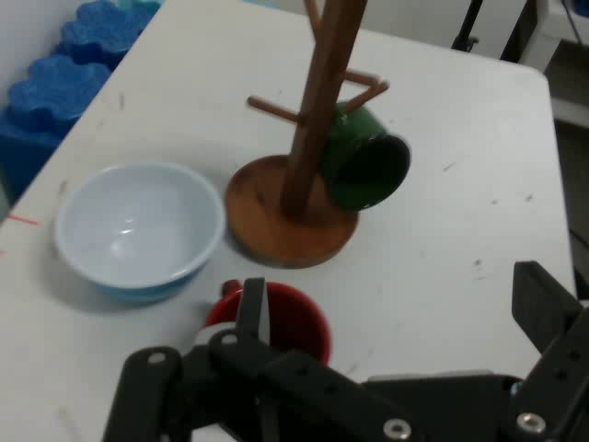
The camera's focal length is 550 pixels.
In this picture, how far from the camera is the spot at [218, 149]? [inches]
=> 26.1 in
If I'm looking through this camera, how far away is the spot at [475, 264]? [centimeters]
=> 60.9 cm
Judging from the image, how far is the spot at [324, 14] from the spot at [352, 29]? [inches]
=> 1.0 in
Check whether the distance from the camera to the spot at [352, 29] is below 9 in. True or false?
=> false
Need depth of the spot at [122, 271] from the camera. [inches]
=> 20.5 in
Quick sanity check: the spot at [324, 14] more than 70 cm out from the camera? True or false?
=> false
